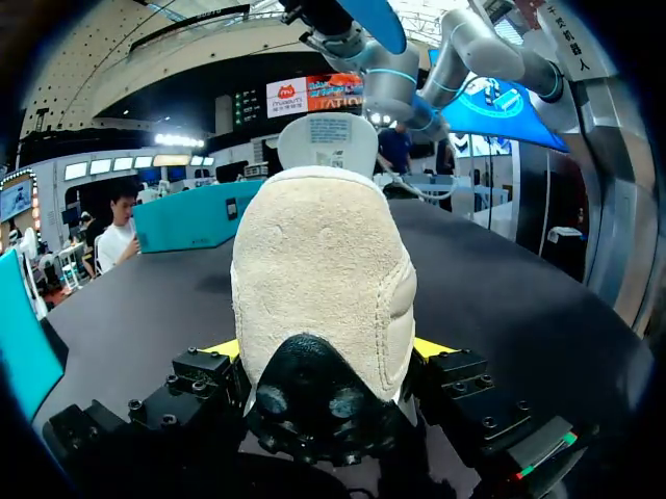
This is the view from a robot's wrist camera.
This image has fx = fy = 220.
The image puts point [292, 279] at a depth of 7 cm.
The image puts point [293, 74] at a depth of 466 cm.
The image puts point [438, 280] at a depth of 24 cm.
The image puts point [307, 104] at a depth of 523 cm.
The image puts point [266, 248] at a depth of 7 cm.
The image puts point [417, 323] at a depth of 17 cm.
